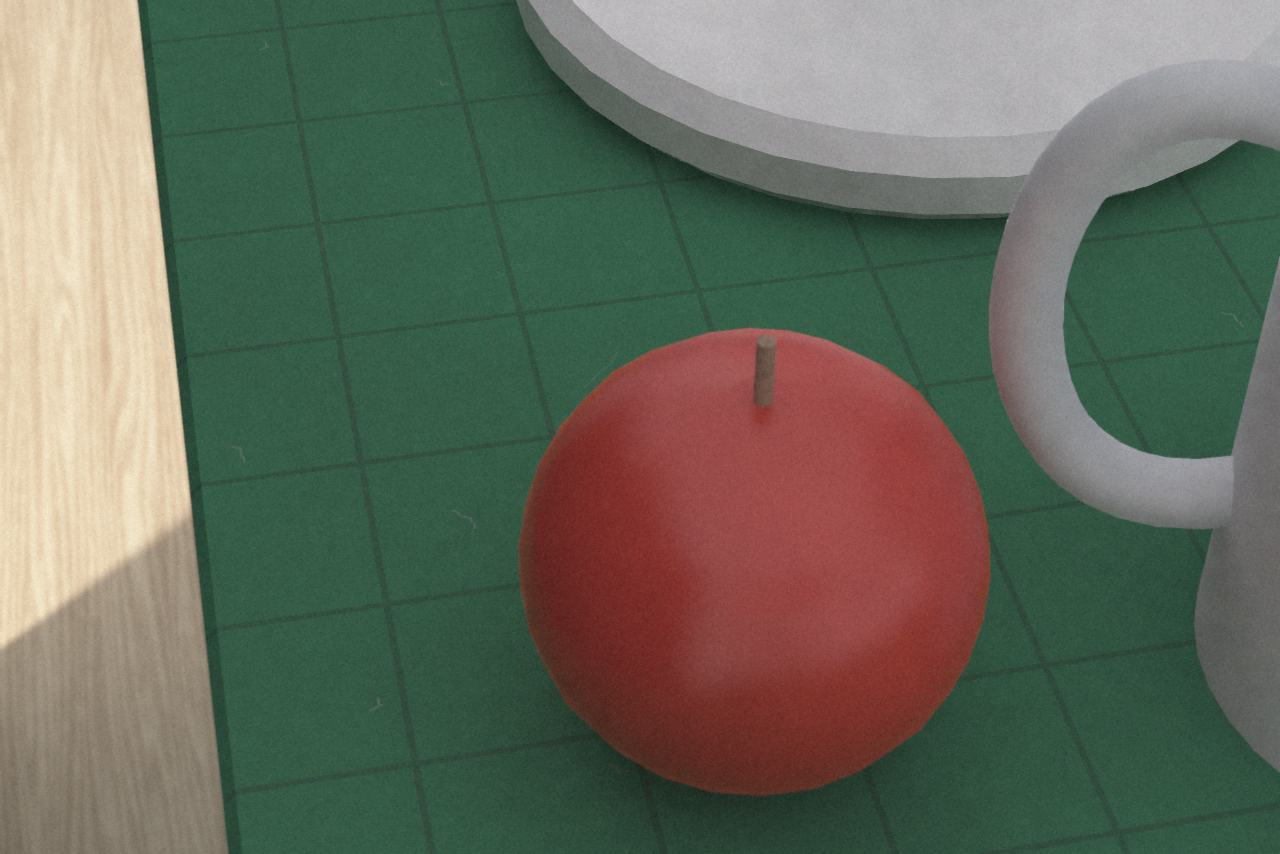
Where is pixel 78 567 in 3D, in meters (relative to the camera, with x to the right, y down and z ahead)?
(-0.376, 0.094, 1.632)

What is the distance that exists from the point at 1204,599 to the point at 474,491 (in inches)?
4.43

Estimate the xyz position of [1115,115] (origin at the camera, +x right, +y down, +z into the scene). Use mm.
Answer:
(59, -38, 301)

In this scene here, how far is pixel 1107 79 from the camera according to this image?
17.09 inches

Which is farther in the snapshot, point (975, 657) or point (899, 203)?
point (899, 203)

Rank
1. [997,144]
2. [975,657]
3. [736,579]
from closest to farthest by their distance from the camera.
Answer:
[736,579], [975,657], [997,144]

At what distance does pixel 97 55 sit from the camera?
6.772 ft

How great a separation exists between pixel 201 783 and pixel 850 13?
1135mm

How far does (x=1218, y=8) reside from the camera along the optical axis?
0.45 meters

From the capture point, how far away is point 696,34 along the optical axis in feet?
1.45

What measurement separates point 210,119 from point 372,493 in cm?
10.5

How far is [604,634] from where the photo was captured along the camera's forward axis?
30.8cm

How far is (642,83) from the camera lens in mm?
437

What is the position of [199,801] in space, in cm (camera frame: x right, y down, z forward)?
(-26.9, 22.9, 149.0)

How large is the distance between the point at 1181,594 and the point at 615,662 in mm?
103

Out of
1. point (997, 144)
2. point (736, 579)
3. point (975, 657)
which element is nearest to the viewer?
point (736, 579)

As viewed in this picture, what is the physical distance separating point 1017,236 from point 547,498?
2.75 inches

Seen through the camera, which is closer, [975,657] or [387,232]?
[975,657]

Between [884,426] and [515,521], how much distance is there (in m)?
0.08

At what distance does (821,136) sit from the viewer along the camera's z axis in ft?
1.39

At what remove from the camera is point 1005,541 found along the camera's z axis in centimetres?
37.6

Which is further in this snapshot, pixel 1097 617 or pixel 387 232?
pixel 387 232

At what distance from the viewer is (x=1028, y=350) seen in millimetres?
326
